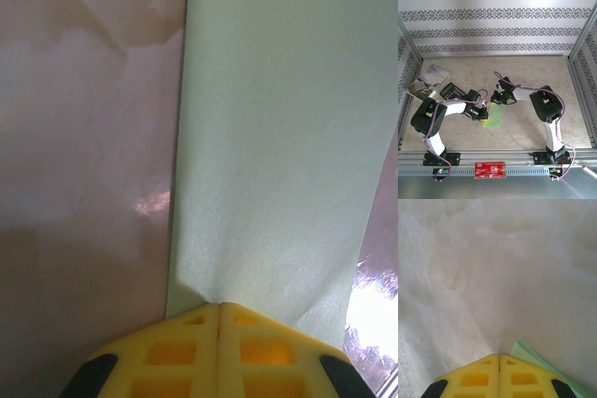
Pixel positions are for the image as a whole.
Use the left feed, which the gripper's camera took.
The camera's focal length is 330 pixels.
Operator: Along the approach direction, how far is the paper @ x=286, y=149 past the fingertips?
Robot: I'd say 17 mm.
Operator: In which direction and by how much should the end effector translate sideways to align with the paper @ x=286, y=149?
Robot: Roughly 19 mm to the right for the paper @ x=286, y=149.
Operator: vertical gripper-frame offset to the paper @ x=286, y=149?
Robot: Just 46 mm up.
